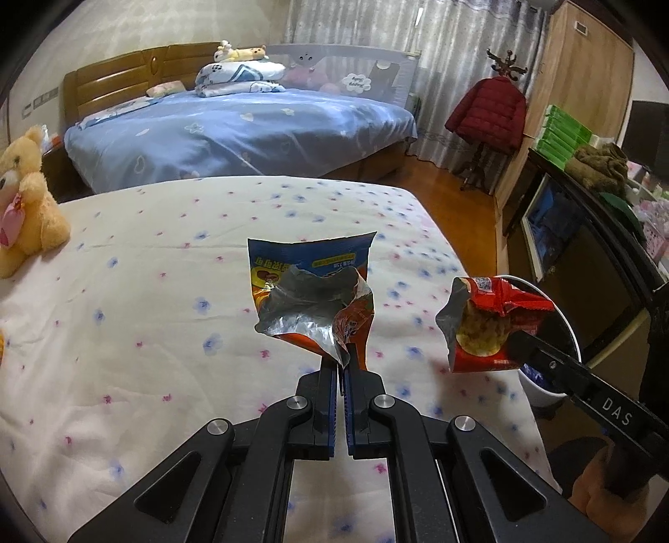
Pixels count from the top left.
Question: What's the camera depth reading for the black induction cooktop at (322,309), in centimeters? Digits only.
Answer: black induction cooktop not found

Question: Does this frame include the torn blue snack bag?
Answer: yes

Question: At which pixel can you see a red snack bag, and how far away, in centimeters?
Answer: (480,321), 15 cm

